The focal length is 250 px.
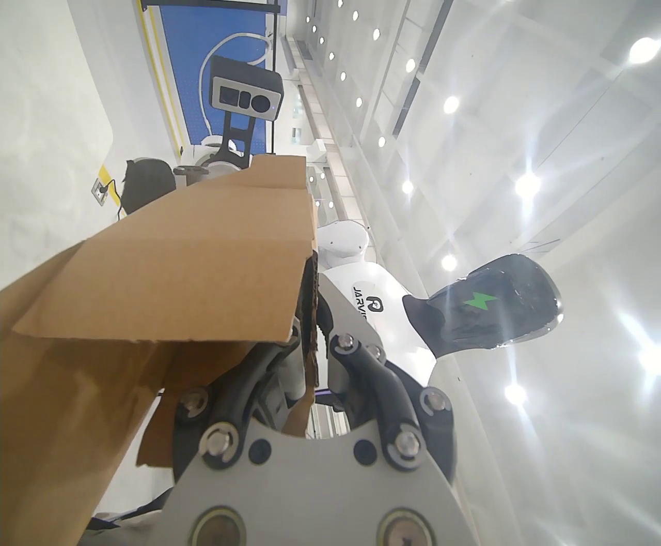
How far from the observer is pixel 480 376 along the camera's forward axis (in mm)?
3781

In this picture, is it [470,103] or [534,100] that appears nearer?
[534,100]

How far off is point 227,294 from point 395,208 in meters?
5.821

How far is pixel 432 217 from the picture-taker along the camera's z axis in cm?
456.0

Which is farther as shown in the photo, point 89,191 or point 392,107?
point 392,107

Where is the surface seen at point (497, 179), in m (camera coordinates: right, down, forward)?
(2.744, -1.497, 3.610)

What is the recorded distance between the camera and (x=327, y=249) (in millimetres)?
616

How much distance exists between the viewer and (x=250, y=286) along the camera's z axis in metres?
0.067

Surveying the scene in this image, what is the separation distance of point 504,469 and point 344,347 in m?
5.173

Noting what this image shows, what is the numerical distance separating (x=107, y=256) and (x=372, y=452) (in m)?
0.092

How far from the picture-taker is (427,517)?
4.6 cm

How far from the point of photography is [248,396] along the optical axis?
0.231 ft

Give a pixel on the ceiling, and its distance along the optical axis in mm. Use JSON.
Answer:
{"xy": [516, 103], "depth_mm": 3276}

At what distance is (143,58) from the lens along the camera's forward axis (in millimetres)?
2034

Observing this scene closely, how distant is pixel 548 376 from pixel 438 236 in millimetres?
2625

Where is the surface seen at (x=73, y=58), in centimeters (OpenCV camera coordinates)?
(-43.3, -39.2, 38.0)

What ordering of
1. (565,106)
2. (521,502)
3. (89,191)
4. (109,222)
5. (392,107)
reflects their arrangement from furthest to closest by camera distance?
(392,107)
(521,502)
(565,106)
(109,222)
(89,191)

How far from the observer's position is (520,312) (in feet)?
1.367
